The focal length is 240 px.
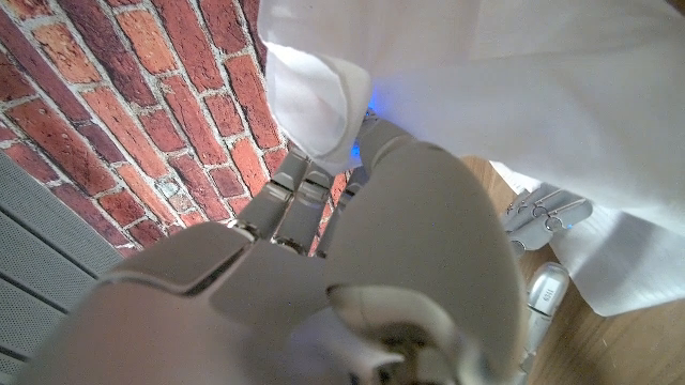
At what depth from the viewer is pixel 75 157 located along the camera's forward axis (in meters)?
0.508

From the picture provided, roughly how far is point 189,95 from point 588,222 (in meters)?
0.625

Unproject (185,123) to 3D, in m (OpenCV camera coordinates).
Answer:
(-0.342, -0.152, 0.506)

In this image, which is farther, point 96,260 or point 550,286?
point 96,260

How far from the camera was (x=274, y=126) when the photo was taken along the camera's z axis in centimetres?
54.1

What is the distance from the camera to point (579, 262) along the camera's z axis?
0.220 m

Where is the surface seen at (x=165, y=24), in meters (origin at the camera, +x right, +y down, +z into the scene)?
(-0.312, -0.281, 0.410)

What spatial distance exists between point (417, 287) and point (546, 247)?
0.958 feet

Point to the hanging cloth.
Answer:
(514,86)

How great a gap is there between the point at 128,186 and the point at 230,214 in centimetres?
22.7

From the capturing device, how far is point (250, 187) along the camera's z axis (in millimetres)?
618

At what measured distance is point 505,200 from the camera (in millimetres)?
294

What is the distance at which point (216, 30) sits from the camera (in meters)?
0.427

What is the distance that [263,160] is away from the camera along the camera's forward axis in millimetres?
583

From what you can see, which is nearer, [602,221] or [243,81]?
[602,221]

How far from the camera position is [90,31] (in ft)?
1.313

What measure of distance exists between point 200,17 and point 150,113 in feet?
0.679

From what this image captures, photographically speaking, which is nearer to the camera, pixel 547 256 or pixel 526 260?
pixel 547 256
